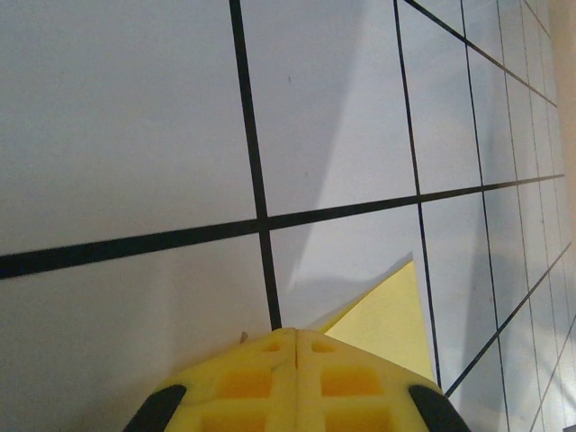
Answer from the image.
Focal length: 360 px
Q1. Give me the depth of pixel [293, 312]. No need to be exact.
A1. Pixel [293, 312] sits about 11 centimeters away.

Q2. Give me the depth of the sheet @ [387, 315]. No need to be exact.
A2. The sheet @ [387, 315] sits about 14 centimeters away.

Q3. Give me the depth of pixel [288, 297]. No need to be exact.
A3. Pixel [288, 297] sits about 10 centimeters away.

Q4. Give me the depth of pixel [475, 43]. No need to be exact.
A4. Pixel [475, 43] sits about 25 centimeters away.

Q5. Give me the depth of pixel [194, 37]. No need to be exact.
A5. Pixel [194, 37] sits about 9 centimeters away.

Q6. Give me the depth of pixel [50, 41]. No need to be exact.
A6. Pixel [50, 41] sits about 7 centimeters away.

